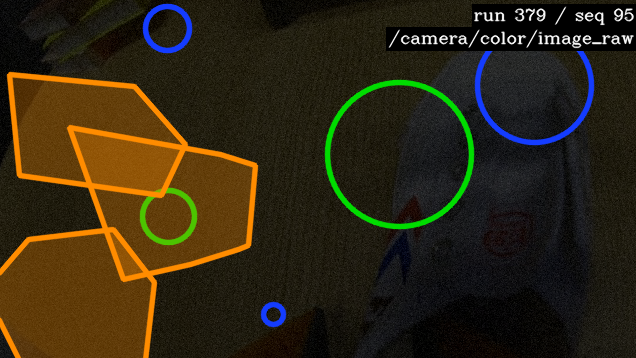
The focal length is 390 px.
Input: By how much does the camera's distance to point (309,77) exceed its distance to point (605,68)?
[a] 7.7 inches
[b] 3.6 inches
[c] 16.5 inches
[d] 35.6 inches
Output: b
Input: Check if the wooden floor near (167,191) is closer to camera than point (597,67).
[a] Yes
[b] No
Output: b
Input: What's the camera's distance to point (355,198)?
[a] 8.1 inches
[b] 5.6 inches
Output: a
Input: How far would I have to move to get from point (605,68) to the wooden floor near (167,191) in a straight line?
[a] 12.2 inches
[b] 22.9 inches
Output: a
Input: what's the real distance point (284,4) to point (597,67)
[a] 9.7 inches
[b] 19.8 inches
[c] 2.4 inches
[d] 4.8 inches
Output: a
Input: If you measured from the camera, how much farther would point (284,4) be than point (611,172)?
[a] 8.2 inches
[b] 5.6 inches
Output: b
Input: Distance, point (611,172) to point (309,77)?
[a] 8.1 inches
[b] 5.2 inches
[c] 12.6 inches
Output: a
